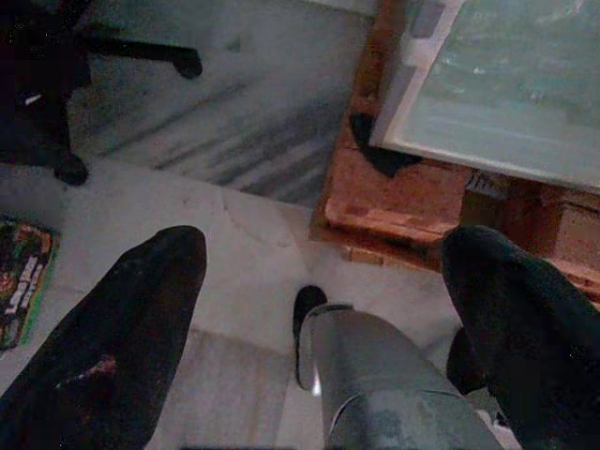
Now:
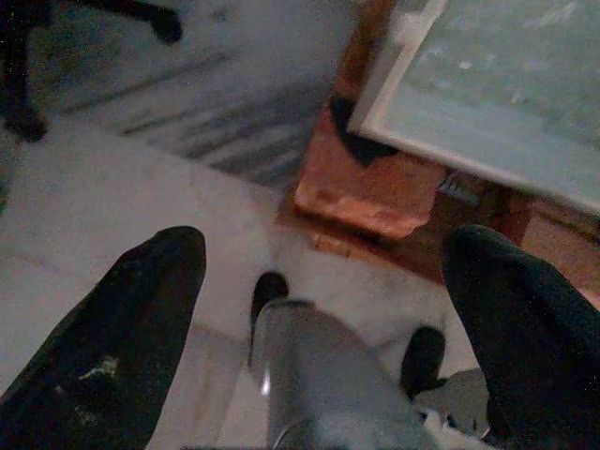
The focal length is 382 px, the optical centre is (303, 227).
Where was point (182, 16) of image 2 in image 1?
[200, 52]
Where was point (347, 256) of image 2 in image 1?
[381, 264]
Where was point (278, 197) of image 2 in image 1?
[308, 213]
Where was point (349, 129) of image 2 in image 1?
[370, 144]
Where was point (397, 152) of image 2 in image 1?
[420, 160]
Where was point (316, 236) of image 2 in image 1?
[349, 248]
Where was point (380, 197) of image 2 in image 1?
[408, 205]
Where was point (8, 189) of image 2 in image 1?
[61, 232]
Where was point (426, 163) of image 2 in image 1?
[450, 167]
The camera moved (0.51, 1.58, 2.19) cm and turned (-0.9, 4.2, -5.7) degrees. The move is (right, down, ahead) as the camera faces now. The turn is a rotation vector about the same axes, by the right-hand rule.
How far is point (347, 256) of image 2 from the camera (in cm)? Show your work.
In image 1: (381, 264)
Lens distortion: small
Without the rotation = (381, 264) rotated by (0.9, -4.2, 5.7) degrees = (348, 264)
Disparity in y = 264 - 256 = 8 px, too small to triangulate
Estimated depth ≈ 70.4 cm
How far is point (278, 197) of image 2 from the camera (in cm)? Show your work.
In image 1: (308, 213)
Lens distortion: small
Without the rotation = (308, 213) rotated by (0.9, -4.2, 5.7) degrees = (282, 206)
Disparity in y = 206 - 197 = 9 px, too small to triangulate
Estimated depth ≈ 71.7 cm
